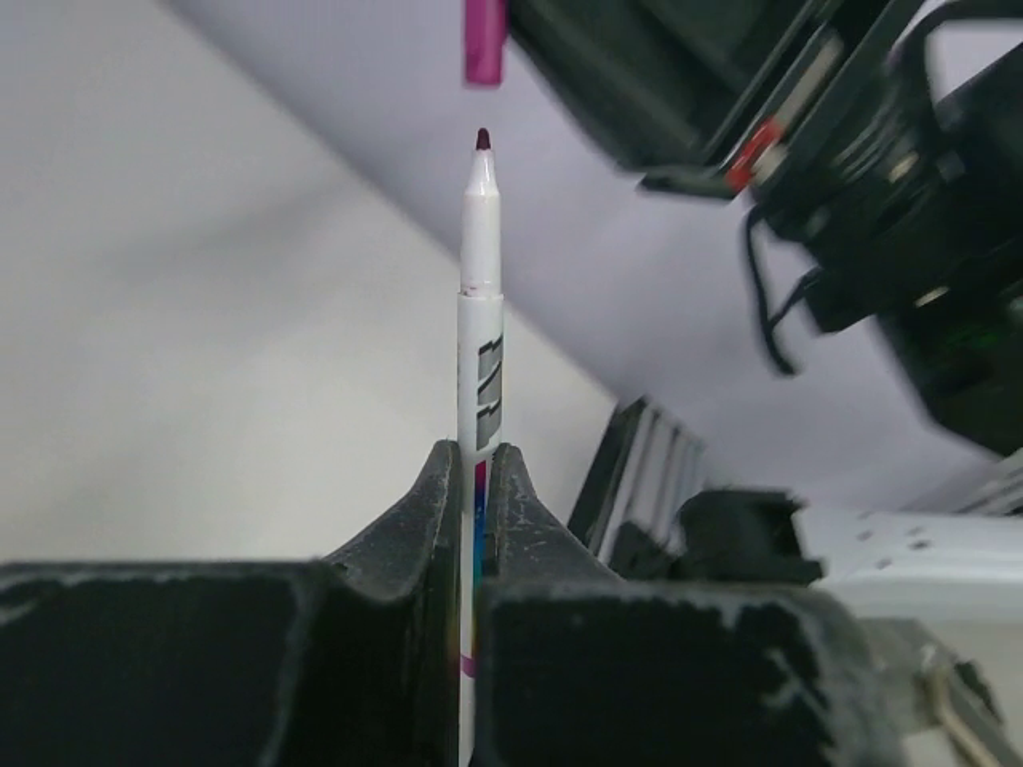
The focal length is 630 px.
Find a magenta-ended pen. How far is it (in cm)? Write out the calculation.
Pixel: (488, 39)
Endpoints: (464, 43), (504, 43)
Apparent size = 504 - 464 = 40 px
True size ≈ 1.0 cm
Distance from the camera = focal length · true size / apparent size = 630 · 1.0 / 40 = 15.8 cm
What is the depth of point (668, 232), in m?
0.597
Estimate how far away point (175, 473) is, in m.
0.336
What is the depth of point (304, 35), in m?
0.611
